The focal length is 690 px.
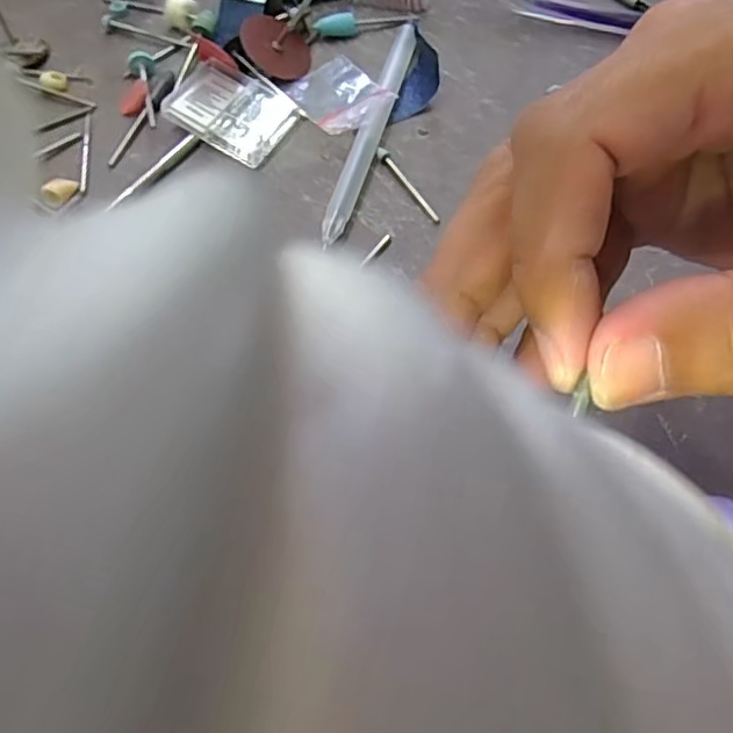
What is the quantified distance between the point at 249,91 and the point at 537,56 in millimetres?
131

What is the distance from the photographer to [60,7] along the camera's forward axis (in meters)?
0.31

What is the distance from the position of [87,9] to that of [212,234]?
0.482ft

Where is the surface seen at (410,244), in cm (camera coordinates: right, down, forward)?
(1.6, -4.5, 25.0)

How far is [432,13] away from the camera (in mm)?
313

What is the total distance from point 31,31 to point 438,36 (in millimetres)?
184

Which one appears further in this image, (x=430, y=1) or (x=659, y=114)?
(x=430, y=1)

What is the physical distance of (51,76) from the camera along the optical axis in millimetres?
286

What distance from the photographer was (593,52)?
0.985 ft

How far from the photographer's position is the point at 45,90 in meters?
0.28

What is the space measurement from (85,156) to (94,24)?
8.1 cm

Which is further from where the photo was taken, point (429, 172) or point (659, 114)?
point (429, 172)

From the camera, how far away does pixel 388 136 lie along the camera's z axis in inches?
10.93

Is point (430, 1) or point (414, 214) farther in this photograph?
point (430, 1)

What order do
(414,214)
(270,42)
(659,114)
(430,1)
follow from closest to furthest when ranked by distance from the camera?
1. (659,114)
2. (414,214)
3. (270,42)
4. (430,1)

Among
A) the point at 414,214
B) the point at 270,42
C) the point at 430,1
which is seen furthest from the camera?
the point at 430,1

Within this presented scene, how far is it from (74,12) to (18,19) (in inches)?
0.97

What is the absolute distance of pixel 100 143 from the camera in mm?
273

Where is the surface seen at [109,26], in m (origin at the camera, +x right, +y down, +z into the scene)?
(-0.116, -0.154, 0.303)

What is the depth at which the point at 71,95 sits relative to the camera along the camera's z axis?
11.22 inches

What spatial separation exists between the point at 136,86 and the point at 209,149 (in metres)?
0.05

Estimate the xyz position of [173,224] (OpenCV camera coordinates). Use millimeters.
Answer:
(-71, -53, 258)

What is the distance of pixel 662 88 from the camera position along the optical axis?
107 millimetres
